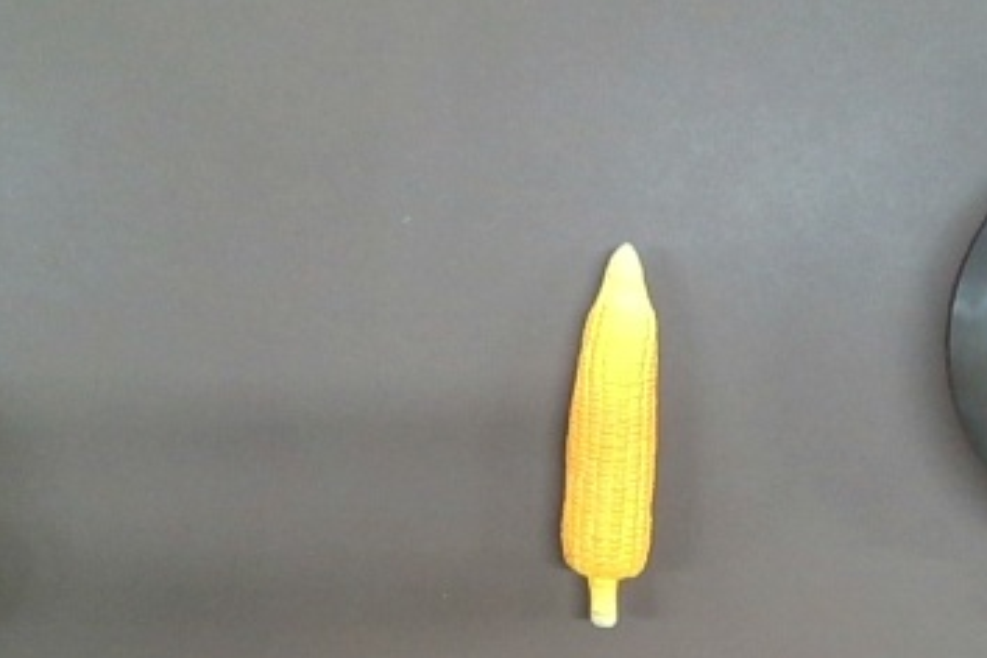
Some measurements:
length estimate for the corn:
21.2 cm.
the corn_width:
5.0 cm.
the corn distance to camera:
58.1 cm.
